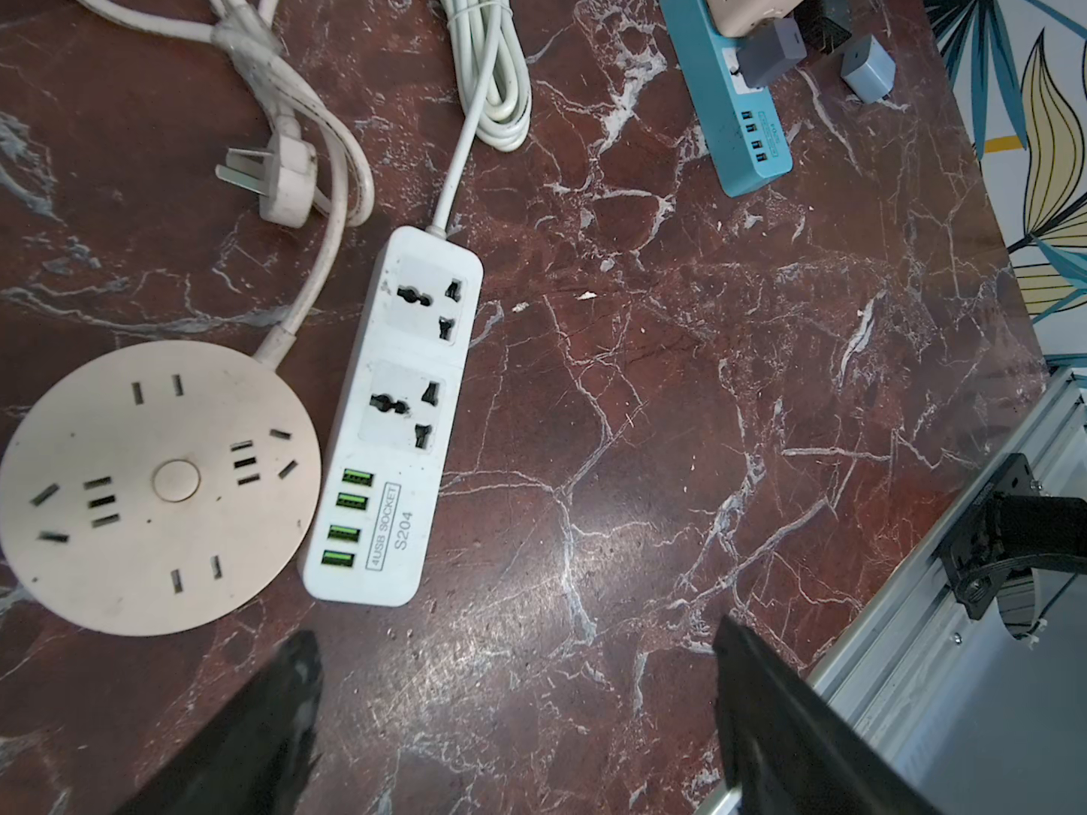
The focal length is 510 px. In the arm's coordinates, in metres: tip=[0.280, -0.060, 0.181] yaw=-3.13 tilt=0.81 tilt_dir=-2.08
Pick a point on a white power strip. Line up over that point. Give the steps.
White power strip: at (364, 556)
Spot straight below the gripper: (371, 555)
Gap right in the picture ≈ -0.003 m
Gap up in the picture ≈ -0.001 m
Picture right, in the arm's axes = (cos(yaw), sin(yaw)) = (cos(-3.13), sin(-3.13)) = (-1.000, -0.012)
Picture up, in the arm's axes = (-sin(yaw), cos(yaw)) = (0.012, -1.000)
Move = gap right × picture right + gap up × picture up = -0.003 × (-1.000, -0.012) + (-0.001) × (0.012, -1.000) = (0.003, 0.001) m
Goal = tip + move = (0.280, -0.060) + (0.003, 0.001) = (0.283, -0.059) m
Length of the move = √(0.003² + 0.001²) = 0.003 m
Lined up before moving (within 0.02 m)? 0.003 < 0.02, so yes
